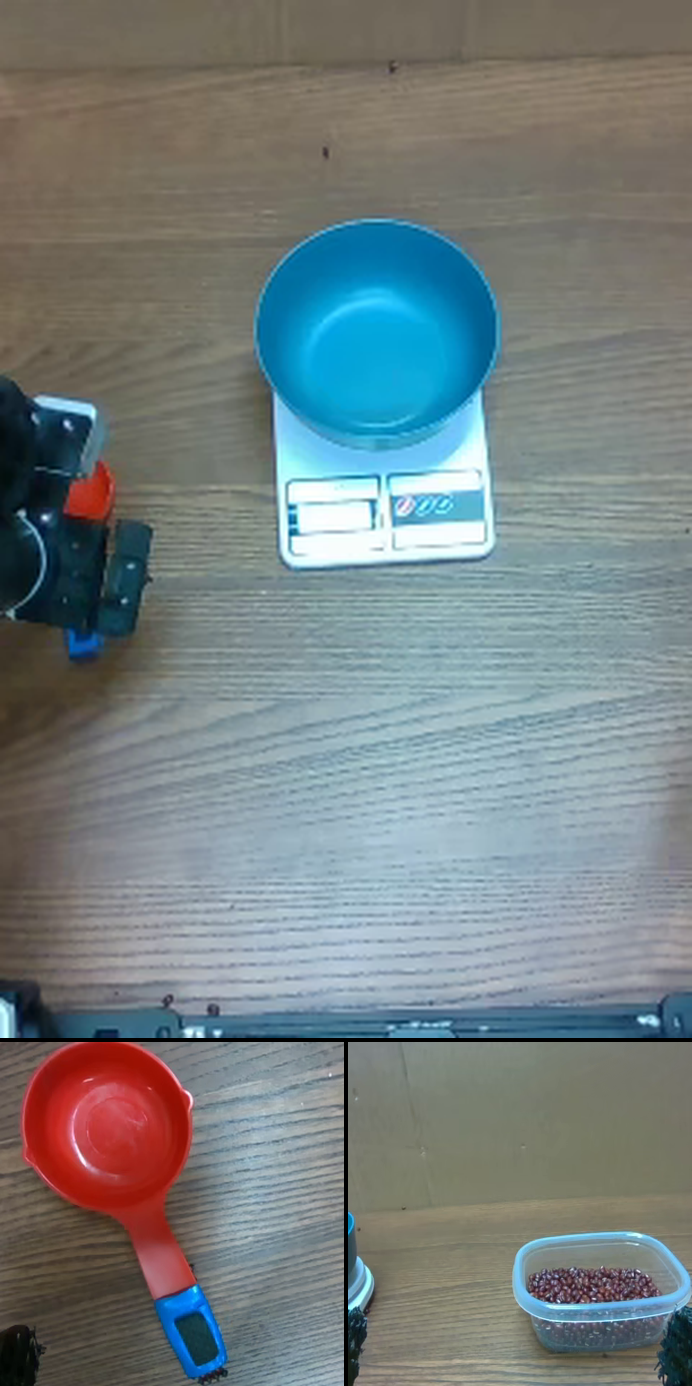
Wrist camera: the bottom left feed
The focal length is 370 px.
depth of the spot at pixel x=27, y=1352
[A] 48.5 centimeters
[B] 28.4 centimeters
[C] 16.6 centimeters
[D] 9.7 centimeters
D
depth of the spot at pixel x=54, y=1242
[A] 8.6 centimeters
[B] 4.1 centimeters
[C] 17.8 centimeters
C
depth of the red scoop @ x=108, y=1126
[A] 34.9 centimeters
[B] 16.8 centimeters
B
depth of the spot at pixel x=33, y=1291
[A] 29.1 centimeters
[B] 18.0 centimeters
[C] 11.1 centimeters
B
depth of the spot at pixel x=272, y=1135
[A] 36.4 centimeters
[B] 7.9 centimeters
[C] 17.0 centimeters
C
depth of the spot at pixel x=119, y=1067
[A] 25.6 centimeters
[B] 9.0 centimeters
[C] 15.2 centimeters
C
